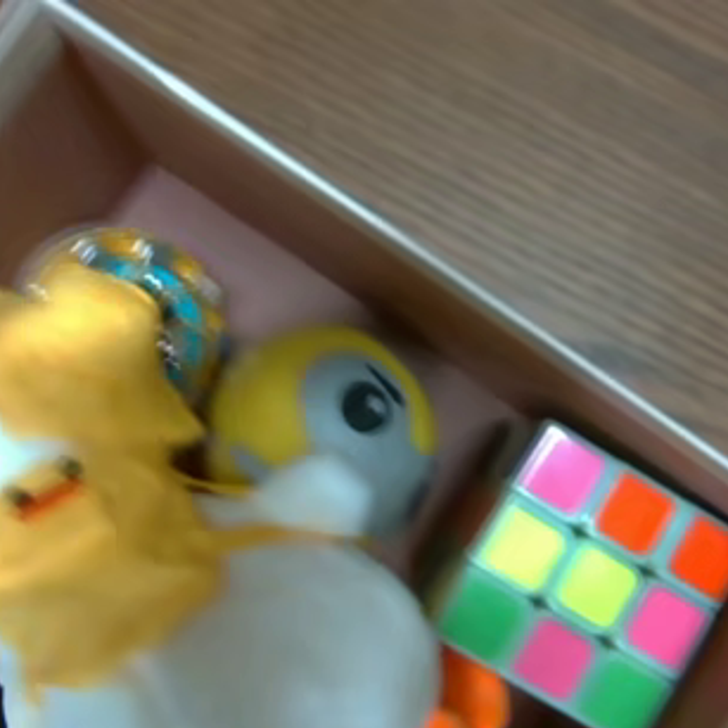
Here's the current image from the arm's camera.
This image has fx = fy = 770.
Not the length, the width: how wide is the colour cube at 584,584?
approx. 58 mm
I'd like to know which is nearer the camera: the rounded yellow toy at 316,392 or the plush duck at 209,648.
the plush duck
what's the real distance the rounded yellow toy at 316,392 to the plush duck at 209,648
approx. 64 mm
